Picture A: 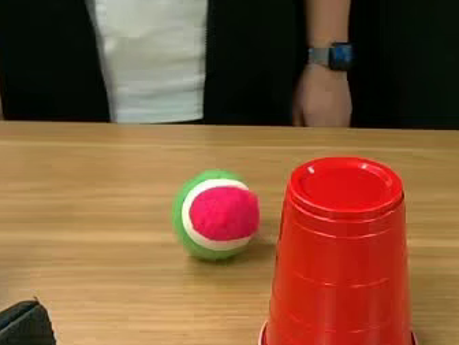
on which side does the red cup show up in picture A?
Right

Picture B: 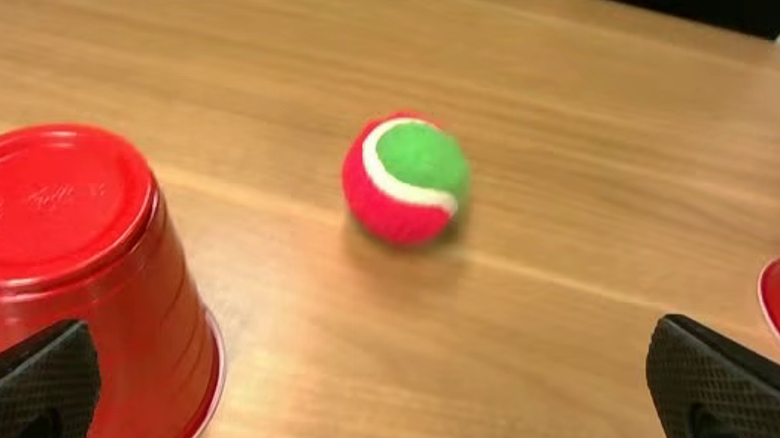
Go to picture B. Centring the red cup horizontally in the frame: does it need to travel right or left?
Right

